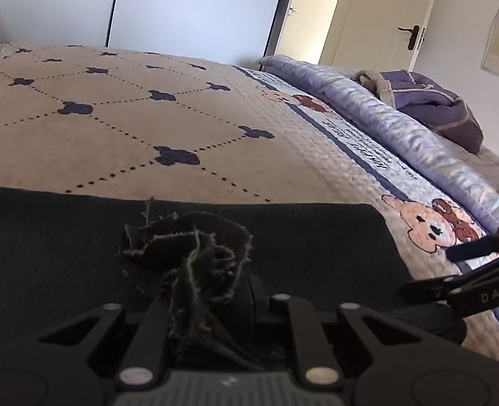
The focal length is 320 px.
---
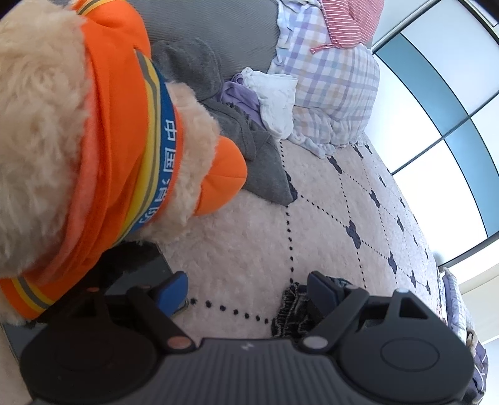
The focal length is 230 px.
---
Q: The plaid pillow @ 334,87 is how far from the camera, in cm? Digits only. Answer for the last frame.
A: 46.7
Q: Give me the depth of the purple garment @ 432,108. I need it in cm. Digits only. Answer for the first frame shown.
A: 78.6
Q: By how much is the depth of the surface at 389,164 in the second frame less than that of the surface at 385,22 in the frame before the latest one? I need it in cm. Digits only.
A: 41.1
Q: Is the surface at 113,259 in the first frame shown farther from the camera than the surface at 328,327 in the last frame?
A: Yes.
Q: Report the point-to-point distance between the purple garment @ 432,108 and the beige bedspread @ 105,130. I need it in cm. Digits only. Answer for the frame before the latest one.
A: 84.7
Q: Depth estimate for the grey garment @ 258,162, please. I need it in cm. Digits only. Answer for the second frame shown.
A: 30.4
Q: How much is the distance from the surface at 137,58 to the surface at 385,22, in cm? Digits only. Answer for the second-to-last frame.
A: 185.1
